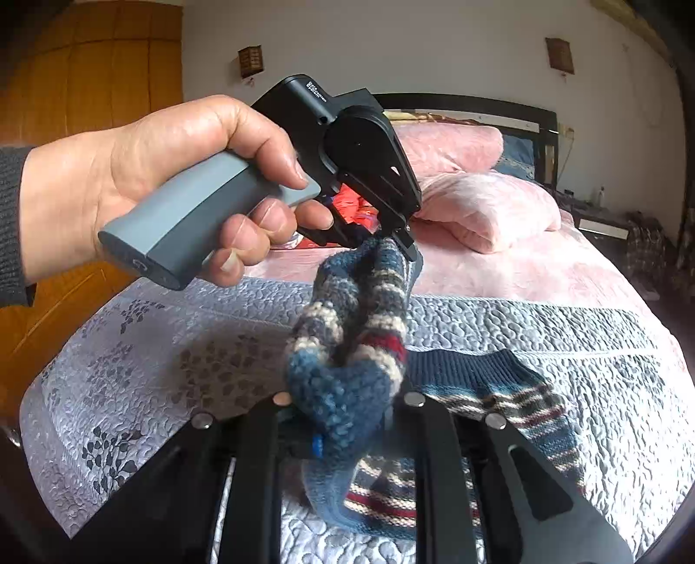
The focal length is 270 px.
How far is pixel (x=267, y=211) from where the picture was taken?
11.6 centimetres, roughly.
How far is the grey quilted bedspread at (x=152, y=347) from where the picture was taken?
44.6 centimetres, roughly.
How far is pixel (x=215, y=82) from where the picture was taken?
144.7 centimetres, roughly.
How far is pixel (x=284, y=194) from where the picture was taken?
13.1 centimetres, roughly.
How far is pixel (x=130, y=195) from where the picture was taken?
7.0 centimetres, roughly.
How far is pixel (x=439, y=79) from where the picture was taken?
115.4 centimetres, roughly.
